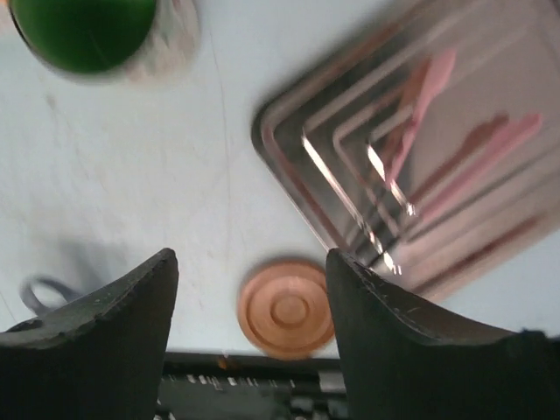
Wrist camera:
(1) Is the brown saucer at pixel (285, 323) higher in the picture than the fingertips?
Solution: No.
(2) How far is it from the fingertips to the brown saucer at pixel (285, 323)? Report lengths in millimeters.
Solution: 269mm.
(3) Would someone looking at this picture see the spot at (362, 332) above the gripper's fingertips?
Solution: No.
